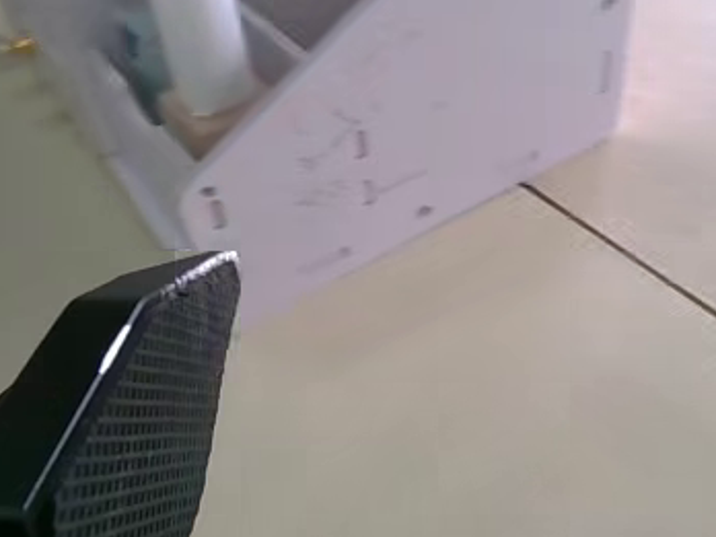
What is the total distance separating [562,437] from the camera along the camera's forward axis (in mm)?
243

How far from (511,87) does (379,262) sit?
0.082 m

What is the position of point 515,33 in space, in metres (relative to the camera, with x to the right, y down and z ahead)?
(0.056, -0.083, 0.278)

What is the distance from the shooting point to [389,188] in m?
0.289

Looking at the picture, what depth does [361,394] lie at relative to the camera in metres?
0.264

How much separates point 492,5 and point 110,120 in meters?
0.149

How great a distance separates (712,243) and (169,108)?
201 millimetres

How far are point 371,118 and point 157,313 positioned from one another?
0.195 meters

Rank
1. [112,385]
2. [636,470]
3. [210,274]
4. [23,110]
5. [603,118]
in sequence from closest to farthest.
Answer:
1. [112,385]
2. [210,274]
3. [636,470]
4. [603,118]
5. [23,110]

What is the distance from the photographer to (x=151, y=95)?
1.023ft

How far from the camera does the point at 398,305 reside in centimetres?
29.1

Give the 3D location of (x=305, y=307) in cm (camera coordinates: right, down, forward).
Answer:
(-1.8, 1.3, 29.5)

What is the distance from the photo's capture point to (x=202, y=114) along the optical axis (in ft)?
0.841

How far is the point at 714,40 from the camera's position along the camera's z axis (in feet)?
1.281

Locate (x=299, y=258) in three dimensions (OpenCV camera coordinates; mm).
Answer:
(-20, -4, 284)

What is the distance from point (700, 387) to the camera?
249 millimetres

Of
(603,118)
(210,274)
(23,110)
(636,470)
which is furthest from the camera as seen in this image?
(23,110)

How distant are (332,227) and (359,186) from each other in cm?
1.7

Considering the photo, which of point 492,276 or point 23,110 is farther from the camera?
point 23,110

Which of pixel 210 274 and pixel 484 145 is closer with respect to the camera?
pixel 210 274

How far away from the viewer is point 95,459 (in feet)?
0.218

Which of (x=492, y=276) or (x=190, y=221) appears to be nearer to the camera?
(x=190, y=221)

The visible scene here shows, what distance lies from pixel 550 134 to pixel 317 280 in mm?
113
